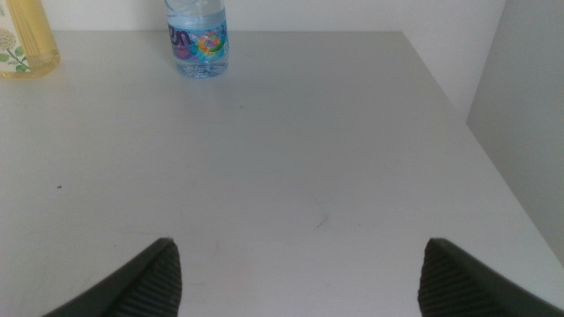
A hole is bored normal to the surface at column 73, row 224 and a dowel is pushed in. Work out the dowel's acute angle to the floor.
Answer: 90 deg.
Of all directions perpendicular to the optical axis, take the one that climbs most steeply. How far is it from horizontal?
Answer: 53 deg.
